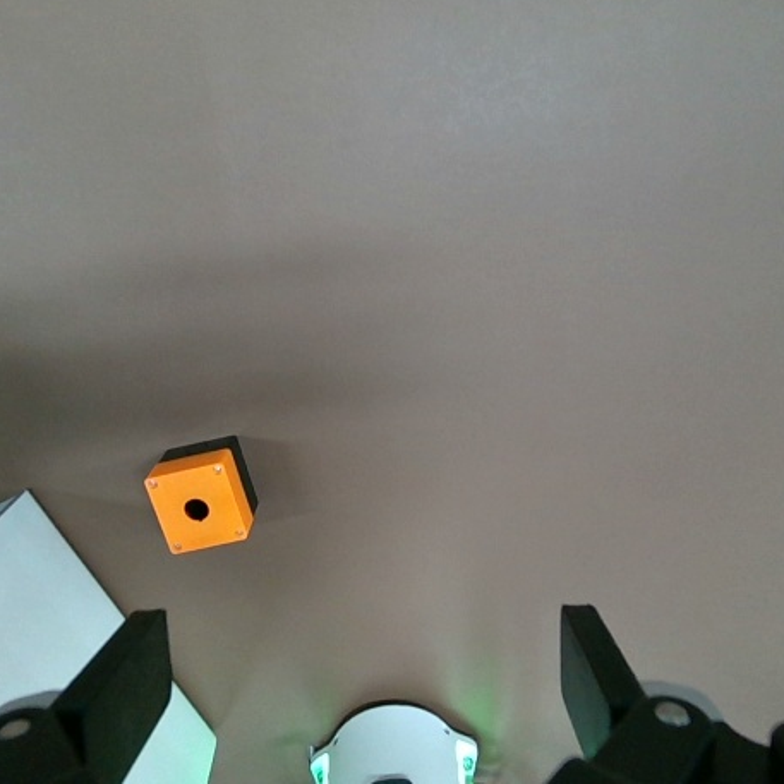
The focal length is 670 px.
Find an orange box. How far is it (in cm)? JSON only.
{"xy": [201, 491], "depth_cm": 57.4}
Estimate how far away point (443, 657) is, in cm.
71.9
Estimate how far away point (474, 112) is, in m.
0.547
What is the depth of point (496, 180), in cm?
56.5
